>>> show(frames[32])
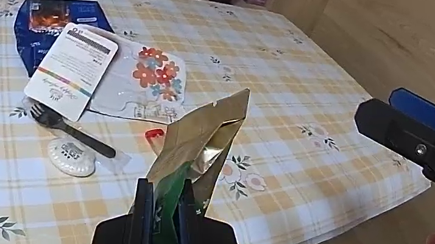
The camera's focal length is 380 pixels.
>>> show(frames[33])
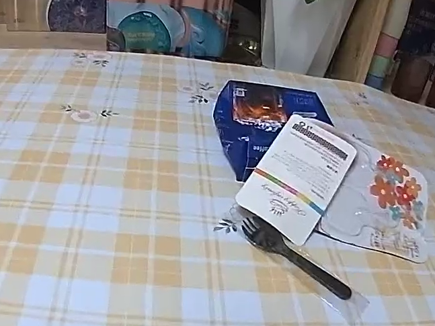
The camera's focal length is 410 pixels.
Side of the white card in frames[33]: right.
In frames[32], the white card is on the left.
